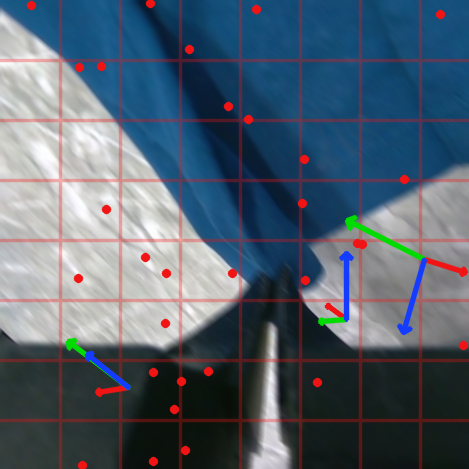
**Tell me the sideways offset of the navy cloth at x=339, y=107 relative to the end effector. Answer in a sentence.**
The TCP must translate sideways to align with the navy cloth at x=339, y=107, by 1.0 inches to the right.

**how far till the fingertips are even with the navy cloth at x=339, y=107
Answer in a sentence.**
For the fingertips to be even with the navy cloth at x=339, y=107, the arm must advance 2.1 inches.

